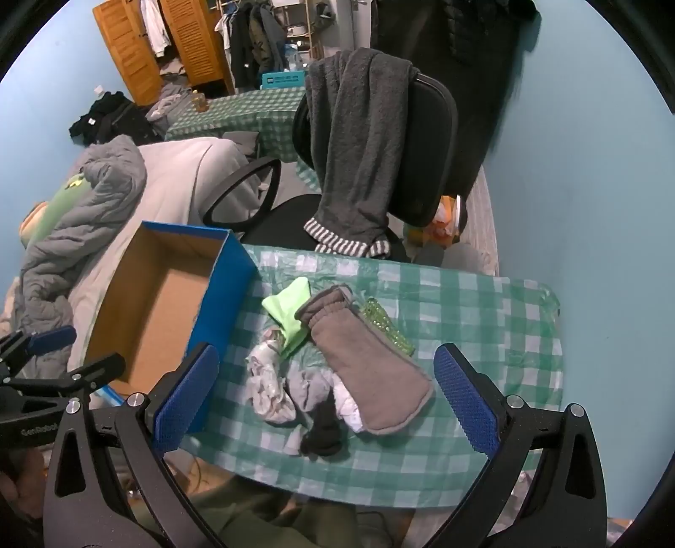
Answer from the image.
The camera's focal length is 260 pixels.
- How far does the black sock at x=323, y=434 sit from the surface at x=250, y=210, in centimetres? Leave out the unit.
= 128.3
- Find the depth of the grey-brown mitt at x=367, y=358. Use centimetres. Leave out the unit.
= 30.6
- What distance is the grey sock at x=308, y=388 from the camera at, in centimetres? Leave out the unit.
= 30.9
- Please compare the black sock at x=323, y=434 and the grey garment at x=359, y=148 and say which is nearer to the camera.
= black sock
- The black office chair at x=422, y=148 — depth, in centimetres? Leave out the unit.
= 46.9
